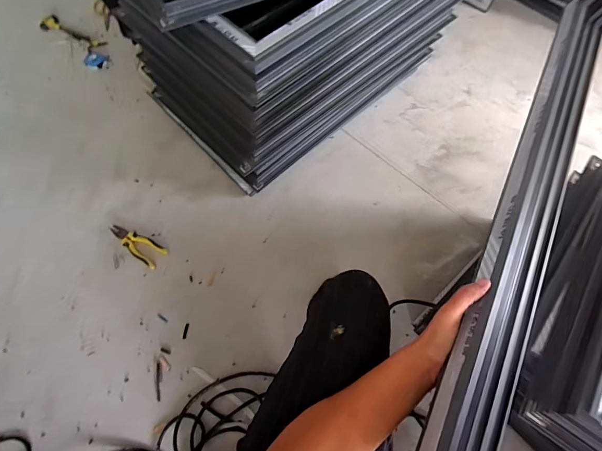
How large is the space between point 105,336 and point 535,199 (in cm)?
100.2

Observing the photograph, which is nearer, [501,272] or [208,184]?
[501,272]

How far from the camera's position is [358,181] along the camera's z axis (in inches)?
45.75

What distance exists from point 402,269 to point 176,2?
86.0 centimetres

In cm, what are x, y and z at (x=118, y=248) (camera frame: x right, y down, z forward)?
(-53.3, 6.8, 102.5)

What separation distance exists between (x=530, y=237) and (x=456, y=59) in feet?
4.228

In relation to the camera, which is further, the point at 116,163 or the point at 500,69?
the point at 500,69

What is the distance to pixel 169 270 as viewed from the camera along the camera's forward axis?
3.352 ft

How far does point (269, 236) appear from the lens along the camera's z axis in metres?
1.084

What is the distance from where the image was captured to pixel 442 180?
1224mm

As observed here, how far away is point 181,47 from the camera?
0.798 meters

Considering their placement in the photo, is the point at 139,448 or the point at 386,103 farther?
the point at 386,103

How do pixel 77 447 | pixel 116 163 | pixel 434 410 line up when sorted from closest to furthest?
pixel 434 410 < pixel 77 447 < pixel 116 163

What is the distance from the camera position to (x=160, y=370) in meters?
0.900

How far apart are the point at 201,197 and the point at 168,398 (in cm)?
57.8

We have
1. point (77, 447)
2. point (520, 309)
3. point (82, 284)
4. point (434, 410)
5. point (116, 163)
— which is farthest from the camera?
point (116, 163)

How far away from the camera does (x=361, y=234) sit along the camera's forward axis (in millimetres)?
1077

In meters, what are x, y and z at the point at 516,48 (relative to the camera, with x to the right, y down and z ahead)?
(0.937, -0.772, 1.500)

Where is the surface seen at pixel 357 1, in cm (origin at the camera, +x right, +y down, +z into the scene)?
(12.6, -49.8, 76.7)

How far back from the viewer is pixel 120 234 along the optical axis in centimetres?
103.2

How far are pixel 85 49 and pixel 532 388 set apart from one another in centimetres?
177.1

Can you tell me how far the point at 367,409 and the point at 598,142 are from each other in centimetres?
144.1

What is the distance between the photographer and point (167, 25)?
2.260 ft
